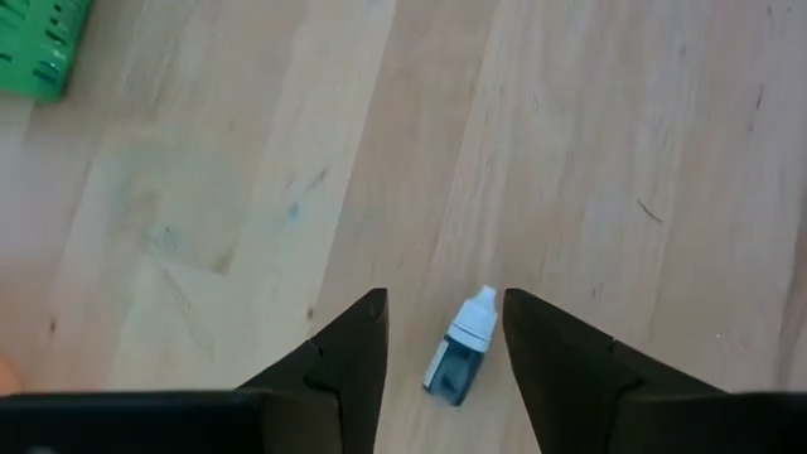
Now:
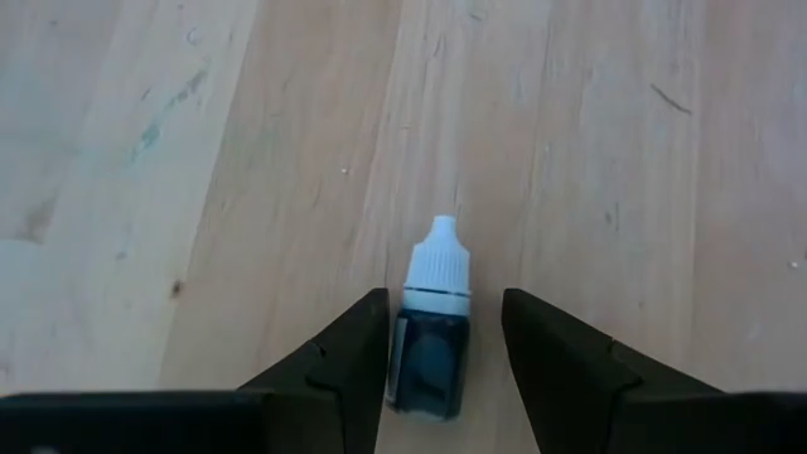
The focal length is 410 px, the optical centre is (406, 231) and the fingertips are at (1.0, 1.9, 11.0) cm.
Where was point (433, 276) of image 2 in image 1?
[471, 323]
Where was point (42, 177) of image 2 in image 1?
[226, 231]
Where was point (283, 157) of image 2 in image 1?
[378, 233]
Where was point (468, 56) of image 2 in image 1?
[509, 168]
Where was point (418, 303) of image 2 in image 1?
[457, 336]
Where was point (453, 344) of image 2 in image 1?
[470, 367]
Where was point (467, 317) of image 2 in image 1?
[484, 353]
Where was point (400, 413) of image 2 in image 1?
[429, 393]
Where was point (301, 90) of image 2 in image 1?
[392, 188]
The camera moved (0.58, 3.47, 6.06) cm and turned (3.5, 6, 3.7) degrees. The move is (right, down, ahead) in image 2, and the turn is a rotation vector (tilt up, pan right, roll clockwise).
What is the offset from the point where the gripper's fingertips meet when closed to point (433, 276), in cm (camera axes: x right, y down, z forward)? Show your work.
Match in image 1: (471, 323)
Lens distortion: small
With the camera's turn undone = (471, 323) rotated by (-3.5, -6, -3.7) degrees = (435, 345)
Parallax in y = 345 - 276 = 69 px
Pixels from centre = 345 - 231 = 114 px
Depth = (focal length * move down - pixels from centre * move ahead) / parallax = (410 * 3.47 - 114 * 6.06) / 69 = (1422.7 - 690.84) / 69 = 731.86 / 69 = 10.6 cm
Right of the camera = (x - centre x) * depth / focal length = (433 - 406) * 10.6 / 410 = 0.7 cm
Down from the camera = (y - centre y) * depth / focal length = (276 - 231) * 10.6 / 410 = 1.2 cm
From the fingertips = (right, down, depth) - fingertips = (0.7, 1.2, 10.6) - (1.0, 1.9, 11.0) = (-0.3, -0.7, -0.4) cm
Between the fingers? yes
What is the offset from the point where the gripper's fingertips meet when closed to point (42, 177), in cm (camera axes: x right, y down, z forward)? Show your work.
Match in image 1: (226, 231)
Lens distortion: small
With the camera's turn undone = (226, 231) rotated by (-3.5, -6, -3.7) degrees = (173, 270)
Parallax in x = 173 - 42 = 131 px
Pixels from centre = 173 - 406 = -233 px
Depth = (focal length * move right - pixels from centre * move ahead) / parallax = (410 * 0.58 - (-233) * 6.06) / 131 = (237.8 - (-1411.98)) / 131 = 1649.78 / 131 = 12.6 cm
Right of the camera ≈ -11.4 cm
Down from the camera ≈ -1.7 cm
From the fingertips = (right, down, depth) - fingertips = (-11.4, -1.7, 12.6) - (1.0, 1.9, 11.0) = (-12.4, -3.6, 1.6) cm
Between the fingers? no
